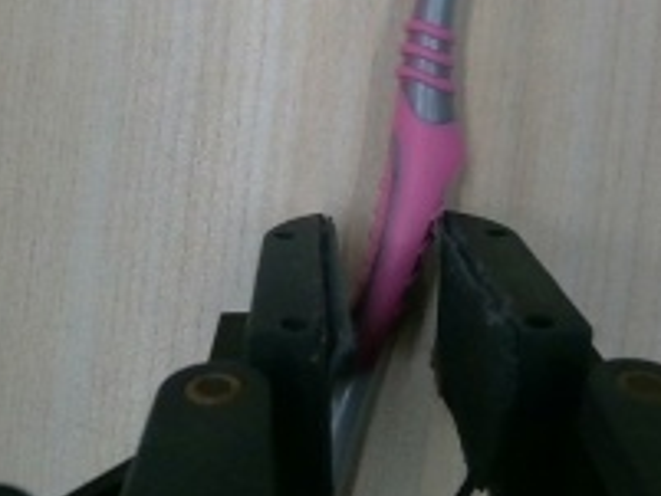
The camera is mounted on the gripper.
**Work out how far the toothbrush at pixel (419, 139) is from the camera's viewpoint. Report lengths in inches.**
4.3in.

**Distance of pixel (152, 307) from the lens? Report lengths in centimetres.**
11.8cm.

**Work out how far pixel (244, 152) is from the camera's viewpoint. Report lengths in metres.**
0.115m.

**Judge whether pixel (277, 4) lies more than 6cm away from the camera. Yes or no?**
Yes.

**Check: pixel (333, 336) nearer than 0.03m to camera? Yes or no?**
No.

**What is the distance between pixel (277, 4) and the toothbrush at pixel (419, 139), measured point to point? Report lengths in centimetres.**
3.2cm.

